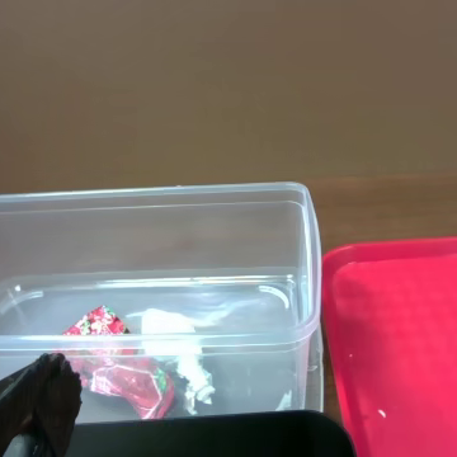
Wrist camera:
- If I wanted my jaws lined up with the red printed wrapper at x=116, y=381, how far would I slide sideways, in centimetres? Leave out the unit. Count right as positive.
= -9.5
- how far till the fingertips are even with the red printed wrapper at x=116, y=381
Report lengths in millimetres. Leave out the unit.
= 108
